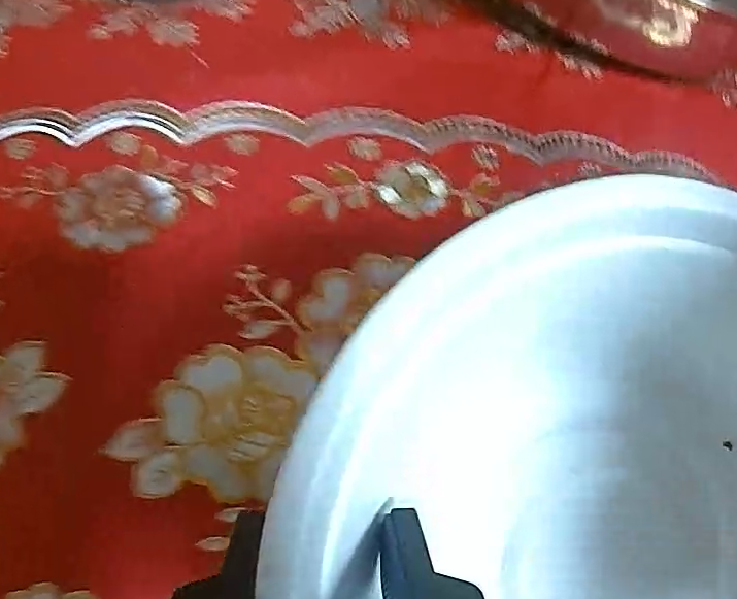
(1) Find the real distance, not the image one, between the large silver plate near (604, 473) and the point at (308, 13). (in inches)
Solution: approximately 10.4 inches
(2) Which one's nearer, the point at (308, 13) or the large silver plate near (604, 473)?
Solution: the large silver plate near (604, 473)
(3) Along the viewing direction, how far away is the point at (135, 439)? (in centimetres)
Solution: approximately 20.0 centimetres
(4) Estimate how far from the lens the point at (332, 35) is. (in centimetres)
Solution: approximately 29.8 centimetres
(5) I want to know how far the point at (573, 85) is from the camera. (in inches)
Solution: approximately 11.9 inches
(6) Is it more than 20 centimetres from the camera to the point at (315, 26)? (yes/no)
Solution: yes
